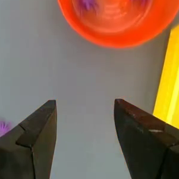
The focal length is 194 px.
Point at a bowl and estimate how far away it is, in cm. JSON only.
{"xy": [120, 2], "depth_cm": 21.4}
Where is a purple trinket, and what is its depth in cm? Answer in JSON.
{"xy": [0, 128], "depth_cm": 24.5}
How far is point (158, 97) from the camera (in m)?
0.223
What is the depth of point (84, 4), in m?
0.215
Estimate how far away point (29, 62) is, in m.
0.231
